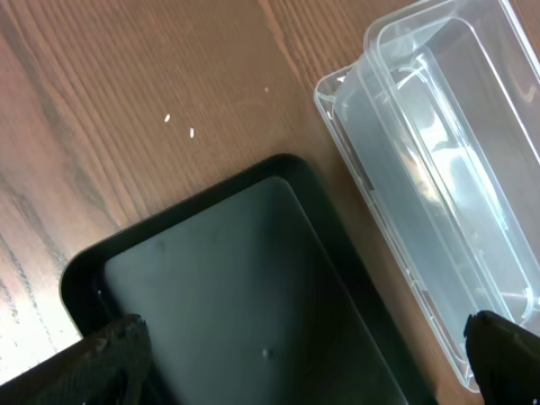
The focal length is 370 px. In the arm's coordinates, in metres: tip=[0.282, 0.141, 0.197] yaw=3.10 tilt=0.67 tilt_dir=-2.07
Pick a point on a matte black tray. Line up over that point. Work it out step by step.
Matte black tray: at (236, 270)
Going straight down, the gripper lands at: (217, 278)
Offset right in the image ≈ 0.015 m
Offset up in the image ≈ 0.007 m
Image right, in the arm's axes = (cos(yaw), sin(yaw)) = (cos(3.10), sin(3.10)) = (-0.999, 0.042)
Image up, in the arm's axes = (-sin(yaw), cos(yaw)) = (-0.042, -0.999)
Move = offset right × image right + offset up × image up = 0.015 × (-0.999, 0.042) + 0.007 × (-0.042, -0.999) = (-0.015, -0.006) m
New position = tip + move = (0.282, 0.141) + (-0.015, -0.006) = (0.267, 0.135) m
Distance to move = √((-0.015)² + (-0.006)²) = 0.016 m
Lined up to begin with (within 0.02 m)? 0.016 < 0.02, so yes
